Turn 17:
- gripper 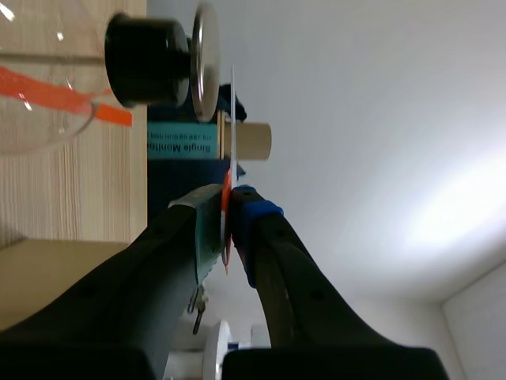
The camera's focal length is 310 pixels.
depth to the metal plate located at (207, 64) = 12.9 centimetres.
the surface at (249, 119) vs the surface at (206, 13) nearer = The surface at (206, 13).
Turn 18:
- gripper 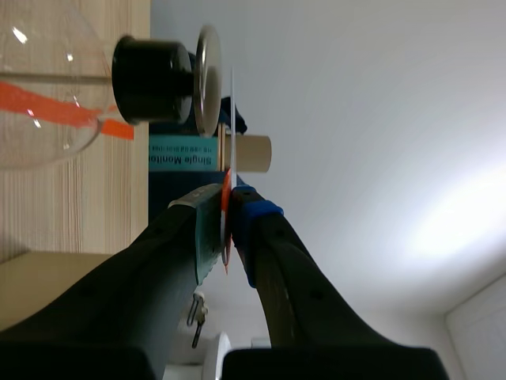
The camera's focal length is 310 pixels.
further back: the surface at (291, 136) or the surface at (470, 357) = The surface at (470, 357).
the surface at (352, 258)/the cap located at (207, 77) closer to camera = The cap located at (207, 77).
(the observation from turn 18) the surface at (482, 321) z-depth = 195.6 centimetres.
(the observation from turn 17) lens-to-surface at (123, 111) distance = 40.1 centimetres.
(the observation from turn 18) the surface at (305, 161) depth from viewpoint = 122.0 centimetres.
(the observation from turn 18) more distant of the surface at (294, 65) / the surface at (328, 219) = The surface at (328, 219).
